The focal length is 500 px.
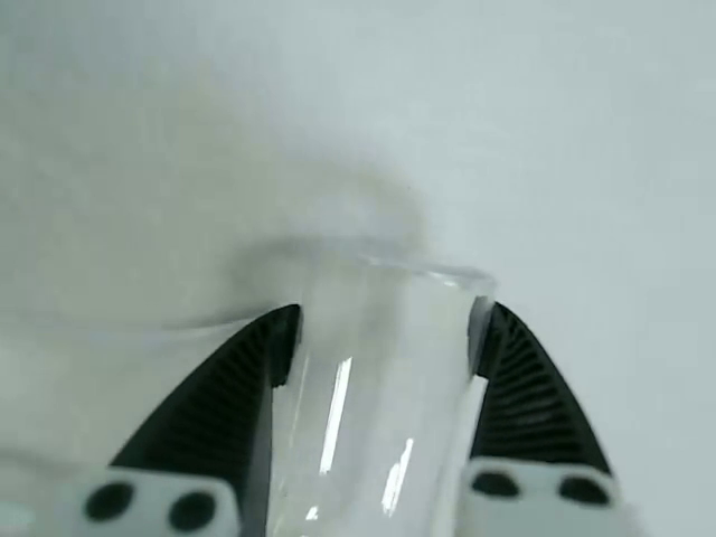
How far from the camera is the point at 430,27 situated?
4.70 inches

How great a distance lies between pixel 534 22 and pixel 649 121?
4.4 cm

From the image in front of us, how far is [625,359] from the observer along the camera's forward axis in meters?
0.157

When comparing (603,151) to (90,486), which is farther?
(603,151)

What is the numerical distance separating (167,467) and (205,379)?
0.018 m

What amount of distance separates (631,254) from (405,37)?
0.296ft

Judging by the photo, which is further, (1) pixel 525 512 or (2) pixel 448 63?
(2) pixel 448 63

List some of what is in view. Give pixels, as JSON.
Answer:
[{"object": "held bottle", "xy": [380, 380]}]

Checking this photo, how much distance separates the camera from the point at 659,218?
0.486 feet

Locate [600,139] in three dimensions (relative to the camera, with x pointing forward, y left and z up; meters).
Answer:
(0.138, -0.063, 0.035)

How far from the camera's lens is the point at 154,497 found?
7.2 cm

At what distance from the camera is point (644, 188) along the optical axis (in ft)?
0.475

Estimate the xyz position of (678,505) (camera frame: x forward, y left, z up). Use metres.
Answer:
(0.175, -0.107, -0.082)

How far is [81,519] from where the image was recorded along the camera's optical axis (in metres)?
0.066

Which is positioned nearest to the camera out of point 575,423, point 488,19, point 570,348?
point 575,423

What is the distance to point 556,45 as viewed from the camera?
0.422ft

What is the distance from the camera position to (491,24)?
0.404 ft

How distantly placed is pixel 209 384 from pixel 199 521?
2.9 cm
